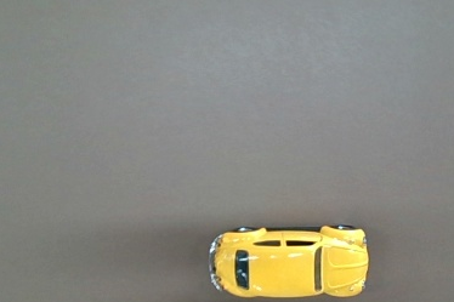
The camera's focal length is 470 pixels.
Q1. How much is the width of the yellow beetle car?
[A] 24 mm
[B] 47 mm
A1. B

Q2. Quick question, how long is the yellow beetle car?
[A] 71 mm
[B] 109 mm
A2. B

